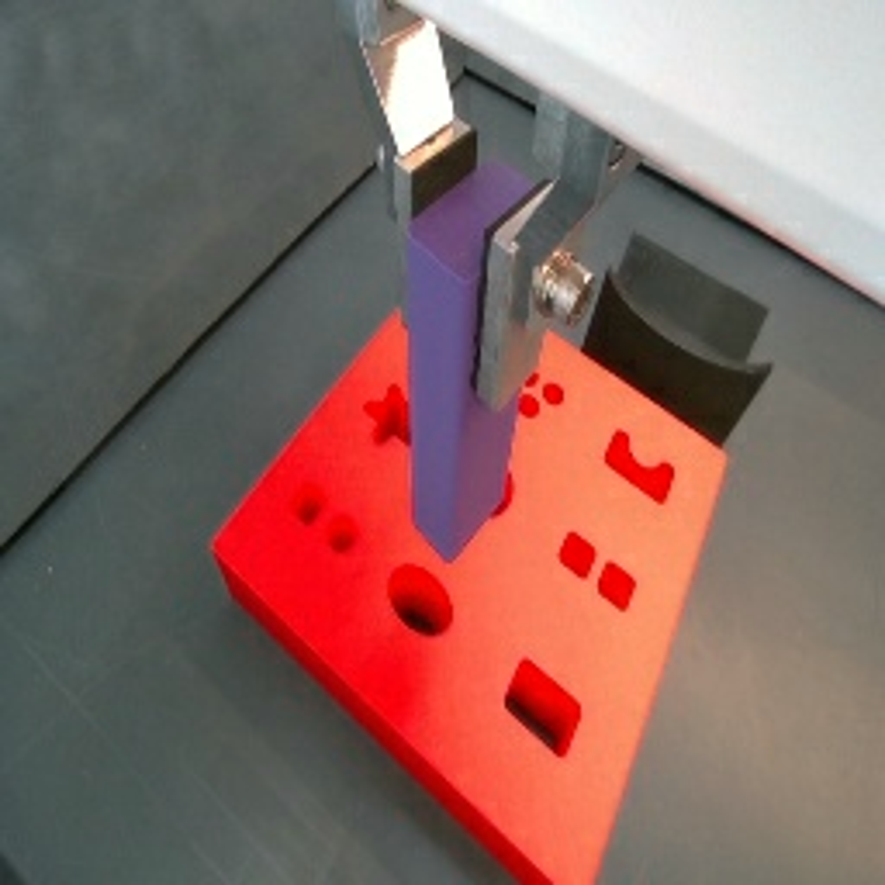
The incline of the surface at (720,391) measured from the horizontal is 89 deg.
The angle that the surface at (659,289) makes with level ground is 52 deg.
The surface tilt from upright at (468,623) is 89 deg.
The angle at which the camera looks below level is 54 deg.
